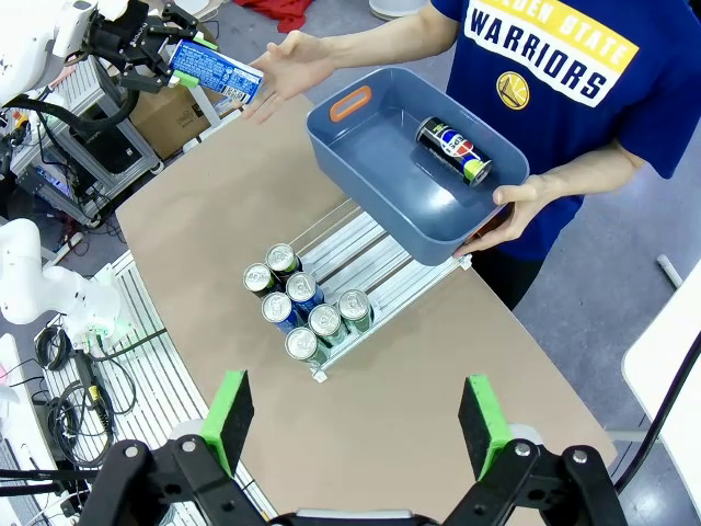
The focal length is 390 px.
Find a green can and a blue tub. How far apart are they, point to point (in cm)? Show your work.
Green can: pixel (354, 304), depth ~ 63.1 cm
Blue tub: pixel (364, 126), depth ~ 61.4 cm
Gap in the image plane ~ 28.9 cm
Depth gap = 63.1 - 61.4 = 1.7 cm
Distance = sqrt(gap in the image plane**2 + depth gap**2) = sqrt(28.9**2 + 1.7**2) = 28.9 cm
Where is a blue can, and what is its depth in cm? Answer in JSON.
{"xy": [278, 311], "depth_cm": 63.8}
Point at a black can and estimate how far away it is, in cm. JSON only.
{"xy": [436, 136], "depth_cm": 54.2}
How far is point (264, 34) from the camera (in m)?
2.306
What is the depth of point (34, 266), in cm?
64.4
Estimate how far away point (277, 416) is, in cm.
72.1
